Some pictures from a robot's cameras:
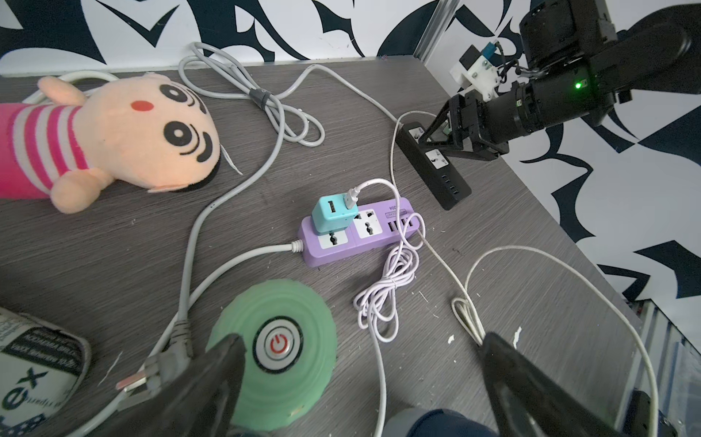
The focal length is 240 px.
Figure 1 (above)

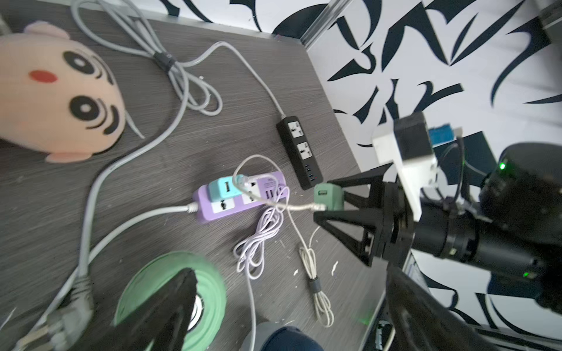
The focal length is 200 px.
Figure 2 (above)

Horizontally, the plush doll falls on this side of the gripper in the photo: left
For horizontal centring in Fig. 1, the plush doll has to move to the right.
